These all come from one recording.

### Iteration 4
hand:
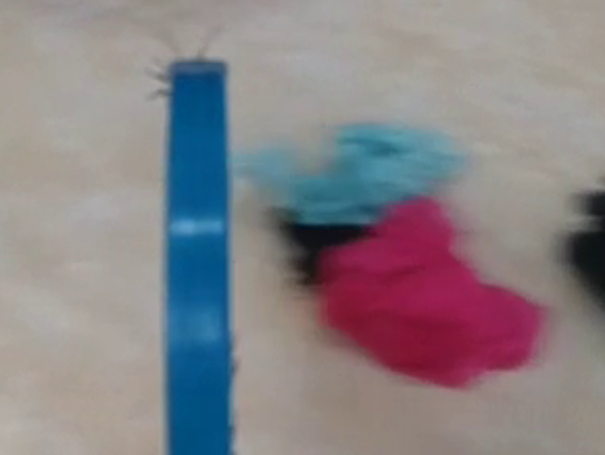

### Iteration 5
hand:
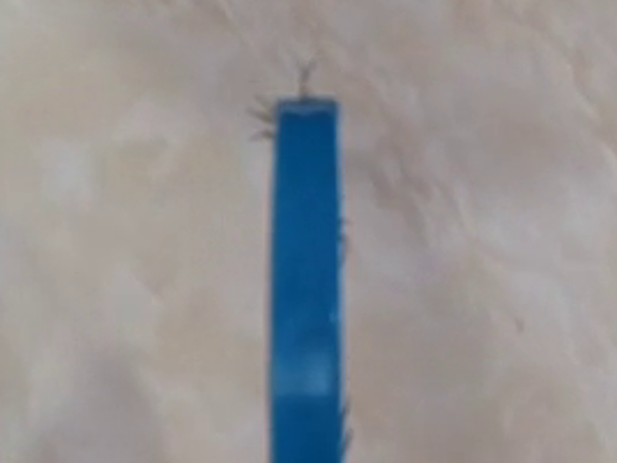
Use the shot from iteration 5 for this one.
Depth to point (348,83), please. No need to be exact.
316 millimeters.

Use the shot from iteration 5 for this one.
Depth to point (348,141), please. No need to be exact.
311 millimeters.

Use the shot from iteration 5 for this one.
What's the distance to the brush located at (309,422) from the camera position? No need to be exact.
121 millimeters.

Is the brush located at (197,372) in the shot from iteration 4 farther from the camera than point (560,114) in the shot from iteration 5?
No.

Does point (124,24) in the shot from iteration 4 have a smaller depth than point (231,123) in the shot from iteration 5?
No.

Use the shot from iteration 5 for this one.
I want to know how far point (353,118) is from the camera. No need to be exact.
313 millimeters.

